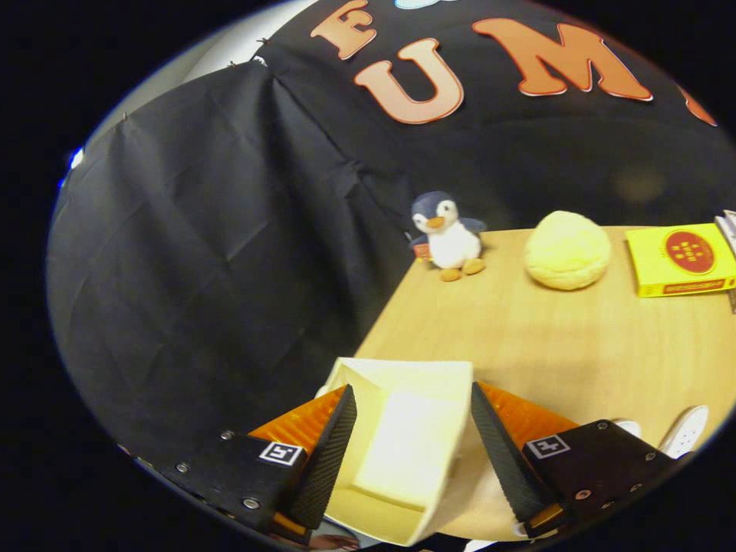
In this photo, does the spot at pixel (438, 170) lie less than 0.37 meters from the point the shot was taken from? Nope
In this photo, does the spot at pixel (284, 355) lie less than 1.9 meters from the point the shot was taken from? Yep
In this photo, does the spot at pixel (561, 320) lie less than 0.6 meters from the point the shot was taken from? Yep
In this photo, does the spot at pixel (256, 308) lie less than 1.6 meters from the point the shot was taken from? Yep
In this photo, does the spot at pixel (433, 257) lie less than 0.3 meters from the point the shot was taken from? Nope
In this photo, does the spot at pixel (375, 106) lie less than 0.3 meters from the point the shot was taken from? Nope
